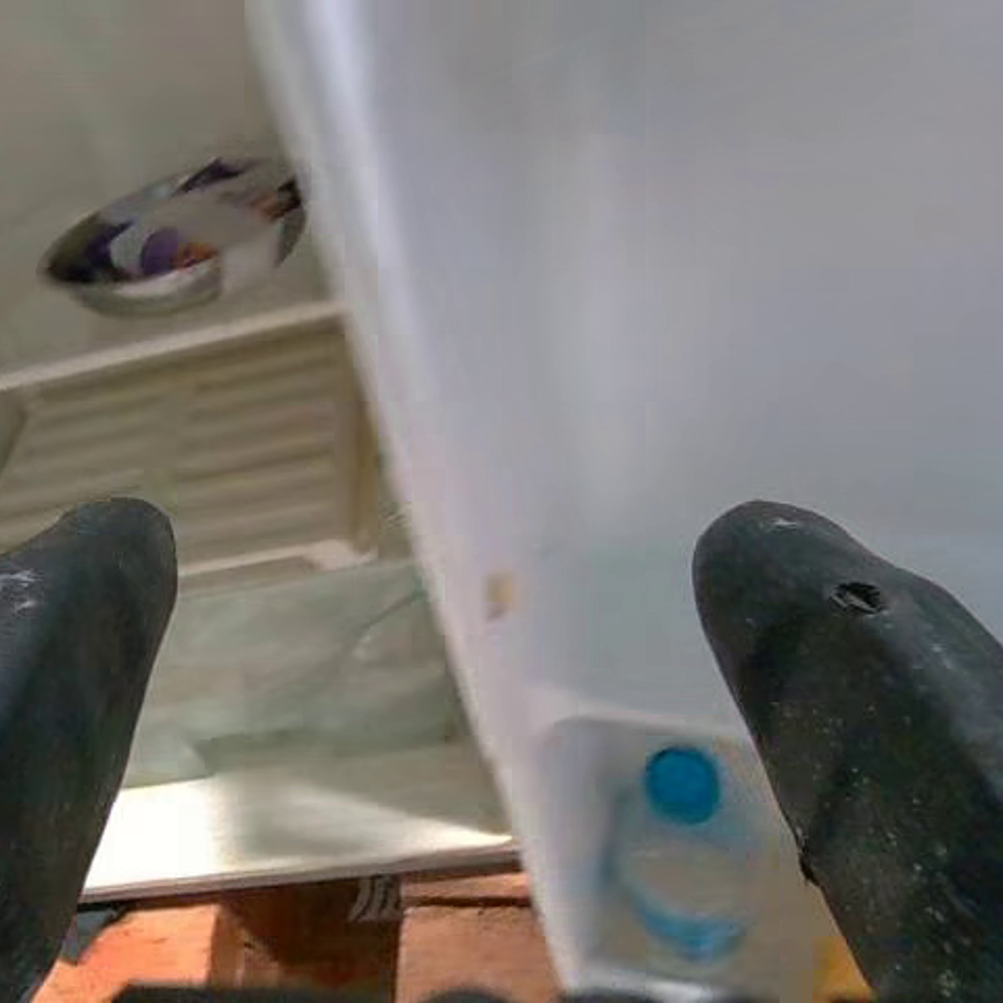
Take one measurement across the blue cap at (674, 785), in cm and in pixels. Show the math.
Actual span ≈ 2.9 cm
Opposite edges: (644, 785), (719, 785)
Span in pixels = 719 - 644 = 75 px
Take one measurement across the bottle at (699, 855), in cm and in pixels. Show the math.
Actual span ≈ 6.0 cm
Opposite edges: (615, 846), (754, 861)
Span in pixels = √((754 - 615)² + (861 - 846)²) = 140 px
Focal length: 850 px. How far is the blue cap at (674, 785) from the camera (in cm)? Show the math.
Depth = focal length · actual span / span in pixels = 850 · 2.9 / 75 = 32.9 cm
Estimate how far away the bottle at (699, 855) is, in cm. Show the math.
Depth = focal length · actual span / span in pixels = 850 · 6.0 / 140 = 36.4 cm
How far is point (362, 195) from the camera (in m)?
0.148
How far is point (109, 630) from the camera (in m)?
0.079
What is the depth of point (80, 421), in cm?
66.8
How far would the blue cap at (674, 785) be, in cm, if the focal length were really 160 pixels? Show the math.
Depth = focal length · actual span / span in pixels = 160 · 2.9 / 75 = 6.2 cm
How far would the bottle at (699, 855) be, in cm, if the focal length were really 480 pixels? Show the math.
Depth = focal length · actual span / span in pixels = 480 · 6.0 / 140 = 20.6 cm
